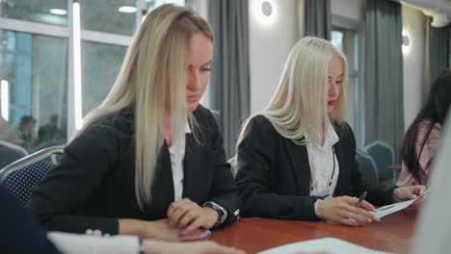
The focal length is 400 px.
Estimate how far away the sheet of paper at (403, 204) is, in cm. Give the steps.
Edges: (374, 213), (427, 192)
True size ≈ 18.7 cm
Apparent size = √((427 − 374)² + (213 − 192)²) = 57 px
Depth = focal length × true size / apparent size = 400 × 18.7 / 57 = 131.2 cm
